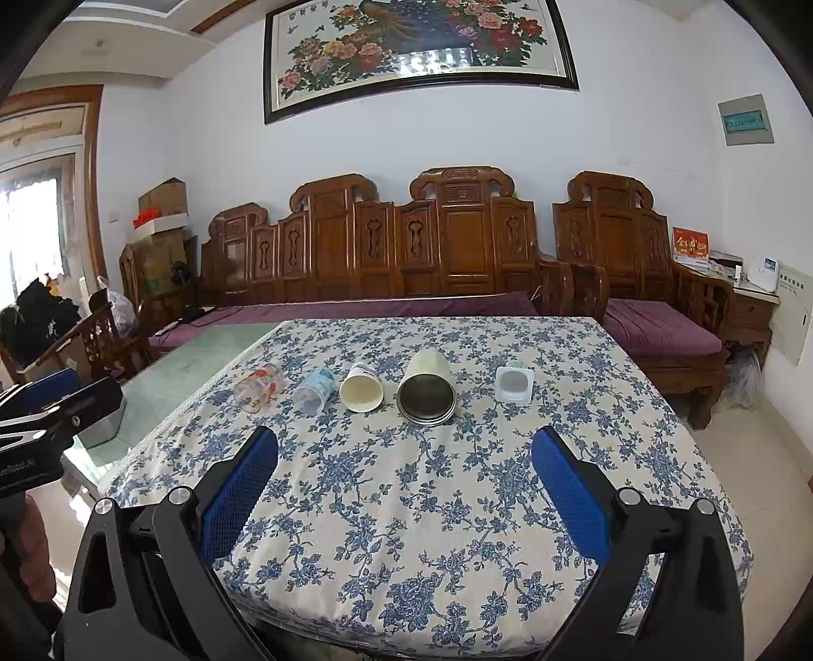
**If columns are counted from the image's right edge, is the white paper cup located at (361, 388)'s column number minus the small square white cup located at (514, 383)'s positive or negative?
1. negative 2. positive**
2. positive

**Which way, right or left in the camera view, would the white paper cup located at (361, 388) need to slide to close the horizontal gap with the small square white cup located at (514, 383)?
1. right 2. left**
1. right

